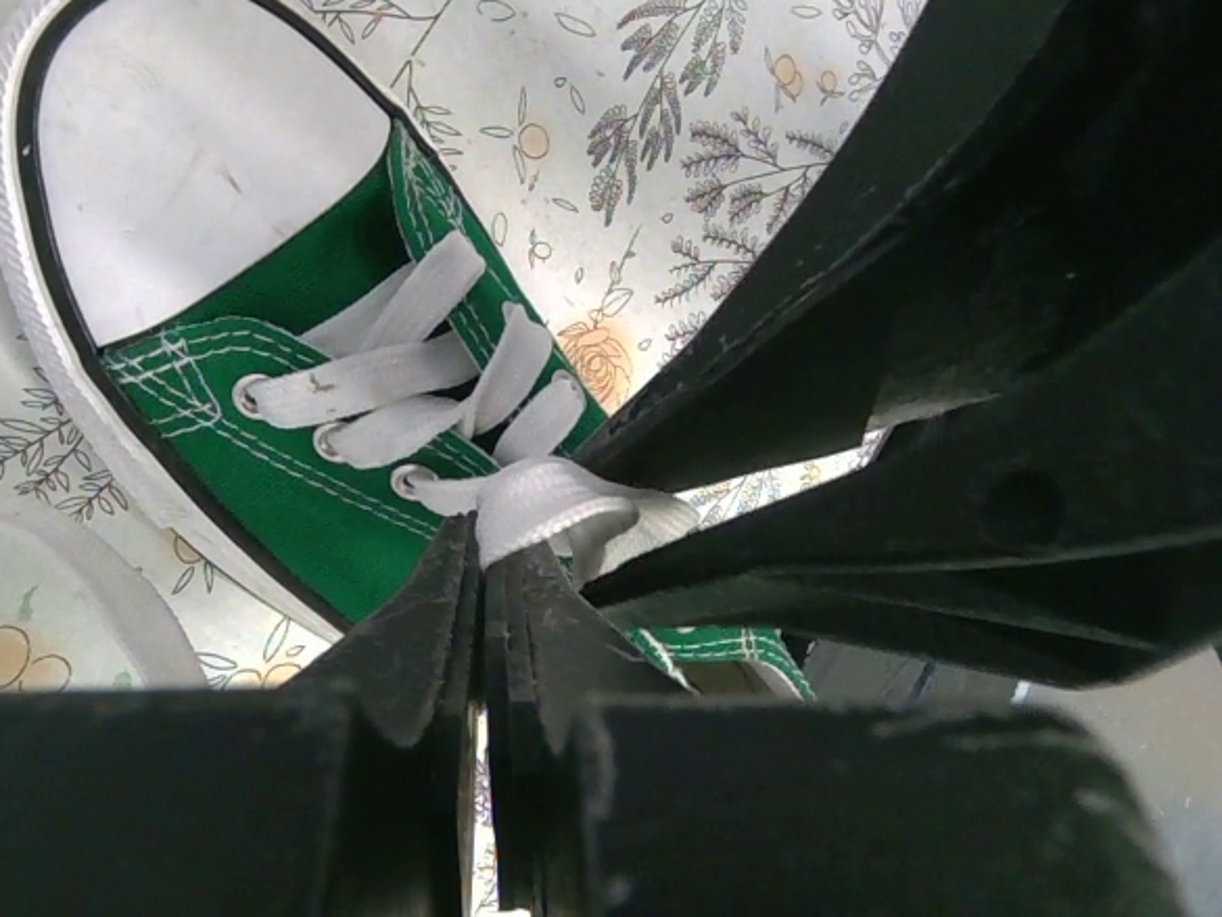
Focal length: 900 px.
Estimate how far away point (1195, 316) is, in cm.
6.8
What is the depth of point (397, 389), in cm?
16.5
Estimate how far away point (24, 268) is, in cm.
15.6
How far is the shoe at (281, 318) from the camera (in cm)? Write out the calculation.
Actual size ≈ 8.7 cm
Edges: (96, 452), (459, 191)
Size in pixels = √((459 − 96)² + (452 − 191)²) = 447 px
Distance from the camera = focal length × actual size / size in pixels = 900 × 8.7 / 447 = 17.5 cm
